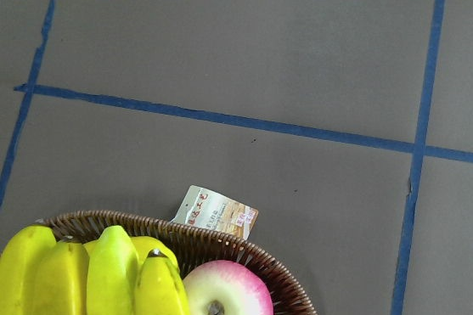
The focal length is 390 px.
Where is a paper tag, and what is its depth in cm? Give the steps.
Location: (214, 212)
Edge pixels: (182, 203), (254, 221)
Span in pixels = sqrt((254 - 182)^2 + (221 - 203)^2) = 74 px
Physical span ≈ 7.2 cm
Depth = focal length * physical span / span in pixels = 390 * 7.2 / 74 = 37.9 cm
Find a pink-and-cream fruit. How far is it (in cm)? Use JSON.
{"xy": [228, 312], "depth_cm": 28.9}
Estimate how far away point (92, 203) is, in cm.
39.0
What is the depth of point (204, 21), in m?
0.409
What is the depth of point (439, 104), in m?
0.384
